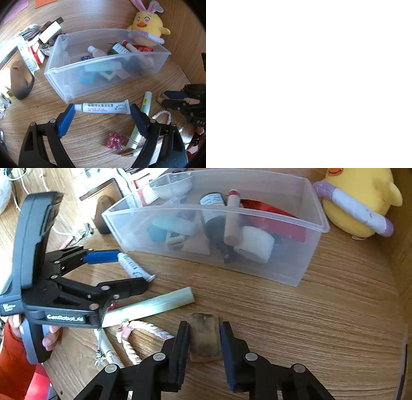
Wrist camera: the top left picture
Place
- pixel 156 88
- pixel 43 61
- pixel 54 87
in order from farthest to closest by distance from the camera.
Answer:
pixel 43 61, pixel 156 88, pixel 54 87

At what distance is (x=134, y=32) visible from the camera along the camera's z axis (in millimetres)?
227

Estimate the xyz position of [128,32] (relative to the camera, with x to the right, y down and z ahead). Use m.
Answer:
(0.090, -0.178, 0.223)

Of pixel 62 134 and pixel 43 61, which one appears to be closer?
pixel 62 134

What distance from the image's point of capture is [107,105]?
0.383ft

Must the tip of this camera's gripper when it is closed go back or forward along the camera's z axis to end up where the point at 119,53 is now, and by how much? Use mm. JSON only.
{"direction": "forward", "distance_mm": 33}

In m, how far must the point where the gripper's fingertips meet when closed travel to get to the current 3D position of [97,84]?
0.03

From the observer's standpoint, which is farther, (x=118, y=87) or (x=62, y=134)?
(x=118, y=87)

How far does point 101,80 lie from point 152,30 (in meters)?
0.29

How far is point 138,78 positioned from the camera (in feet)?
0.57

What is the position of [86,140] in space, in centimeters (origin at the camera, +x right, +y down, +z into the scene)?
(-2.4, 8.4, 9.5)

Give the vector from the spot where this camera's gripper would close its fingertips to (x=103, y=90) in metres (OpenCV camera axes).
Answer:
(0.002, -0.021, 0.022)

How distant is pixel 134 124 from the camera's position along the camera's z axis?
0.364 ft

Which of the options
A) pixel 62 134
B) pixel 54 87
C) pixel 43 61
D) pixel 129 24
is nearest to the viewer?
pixel 62 134

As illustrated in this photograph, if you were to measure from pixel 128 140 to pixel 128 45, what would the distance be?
0.632ft

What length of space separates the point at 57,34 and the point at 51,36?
0.03 m

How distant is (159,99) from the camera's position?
130 mm

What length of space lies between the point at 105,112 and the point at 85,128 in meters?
0.04

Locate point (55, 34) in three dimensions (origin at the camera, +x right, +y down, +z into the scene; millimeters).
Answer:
(-149, -154, 178)

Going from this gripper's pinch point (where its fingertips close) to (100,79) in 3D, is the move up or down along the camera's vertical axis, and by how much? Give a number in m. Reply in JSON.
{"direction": "up", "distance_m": 0.041}

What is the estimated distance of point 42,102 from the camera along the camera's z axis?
5.02 inches

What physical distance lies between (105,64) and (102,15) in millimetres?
294

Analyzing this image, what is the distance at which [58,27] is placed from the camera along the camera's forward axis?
0.535 feet

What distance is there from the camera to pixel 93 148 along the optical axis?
87 millimetres

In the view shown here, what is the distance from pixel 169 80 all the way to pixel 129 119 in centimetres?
17.8

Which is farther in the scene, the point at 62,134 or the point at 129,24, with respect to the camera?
the point at 129,24

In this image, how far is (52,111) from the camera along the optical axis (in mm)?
120
